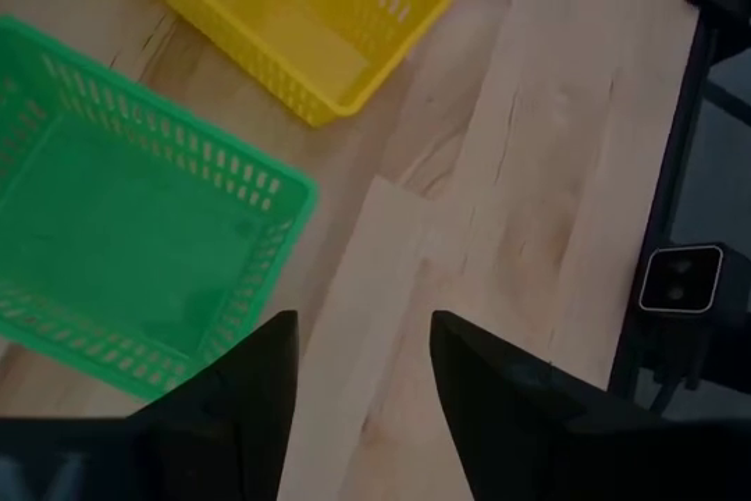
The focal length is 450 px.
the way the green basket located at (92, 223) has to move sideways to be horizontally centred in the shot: right.
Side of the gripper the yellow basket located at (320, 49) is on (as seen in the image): left
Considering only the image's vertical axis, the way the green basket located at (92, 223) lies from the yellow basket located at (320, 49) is down.
